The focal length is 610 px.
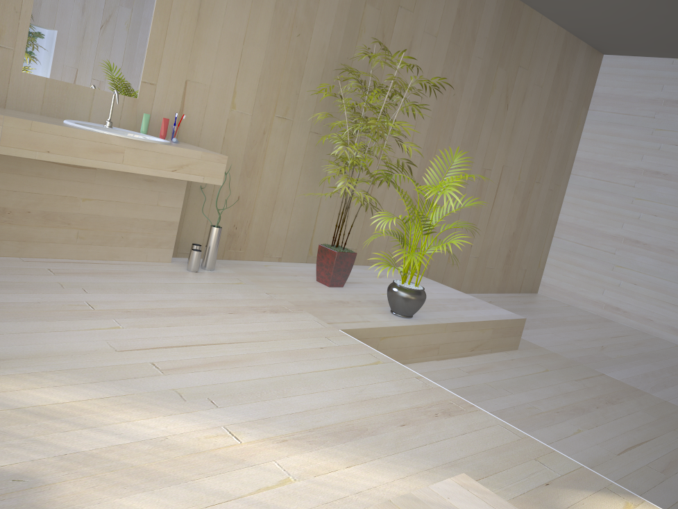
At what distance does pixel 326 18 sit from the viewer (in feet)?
14.5

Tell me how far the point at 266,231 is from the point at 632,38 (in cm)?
452

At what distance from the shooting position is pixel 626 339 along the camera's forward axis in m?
6.30

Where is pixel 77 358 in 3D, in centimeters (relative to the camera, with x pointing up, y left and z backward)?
(-39, 97, -231)

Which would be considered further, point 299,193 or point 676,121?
point 676,121

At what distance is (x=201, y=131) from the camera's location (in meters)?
4.01

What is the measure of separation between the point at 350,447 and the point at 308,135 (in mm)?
2949

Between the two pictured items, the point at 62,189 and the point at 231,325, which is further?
the point at 62,189

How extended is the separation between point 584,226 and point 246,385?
6055 mm

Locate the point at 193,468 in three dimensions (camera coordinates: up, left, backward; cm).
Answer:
(-61, 42, -179)

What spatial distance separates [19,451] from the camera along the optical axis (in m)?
1.68

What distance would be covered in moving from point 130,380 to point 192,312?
0.91 m

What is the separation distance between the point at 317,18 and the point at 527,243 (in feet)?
13.5

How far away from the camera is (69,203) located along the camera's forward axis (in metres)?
3.45

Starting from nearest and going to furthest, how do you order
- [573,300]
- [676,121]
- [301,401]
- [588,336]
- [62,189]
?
[301,401] < [62,189] < [588,336] < [676,121] < [573,300]

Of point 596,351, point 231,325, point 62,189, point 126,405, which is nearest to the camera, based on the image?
point 126,405

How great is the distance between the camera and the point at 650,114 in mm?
6897

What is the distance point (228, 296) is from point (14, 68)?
1665 millimetres

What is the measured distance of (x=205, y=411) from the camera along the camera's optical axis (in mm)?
2143

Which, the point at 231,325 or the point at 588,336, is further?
the point at 588,336

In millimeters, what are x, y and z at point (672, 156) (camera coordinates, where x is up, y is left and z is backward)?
(1078, -3676, -6723)

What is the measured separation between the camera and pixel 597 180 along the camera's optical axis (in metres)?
7.31

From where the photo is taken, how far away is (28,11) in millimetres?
3139
